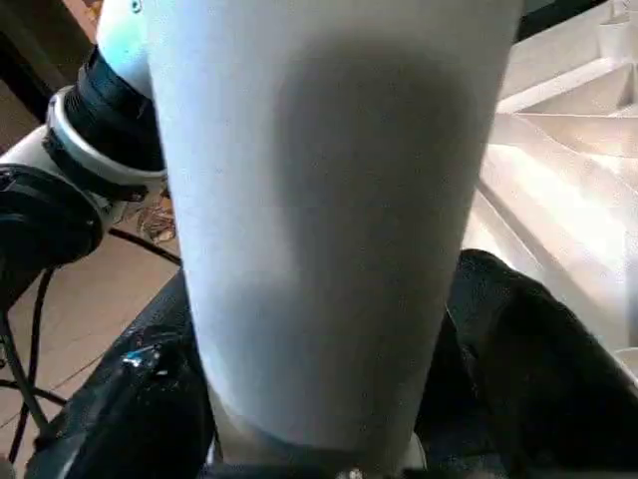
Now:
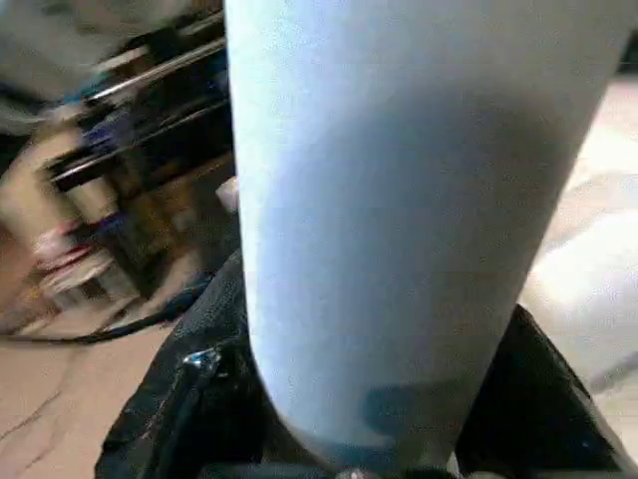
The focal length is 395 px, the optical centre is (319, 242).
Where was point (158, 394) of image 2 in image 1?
on the gripper
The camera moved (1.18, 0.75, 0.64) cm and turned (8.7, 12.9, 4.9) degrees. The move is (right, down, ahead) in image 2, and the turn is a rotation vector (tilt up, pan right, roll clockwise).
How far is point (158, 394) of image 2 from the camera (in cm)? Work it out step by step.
Same point in image 1: it moves with the camera, so can't triangulate
Depth ≈ 6.0 cm
